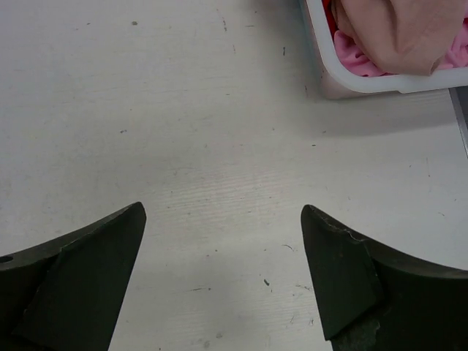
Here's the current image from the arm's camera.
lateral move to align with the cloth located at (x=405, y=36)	16 cm to the right
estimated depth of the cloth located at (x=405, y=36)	25 cm
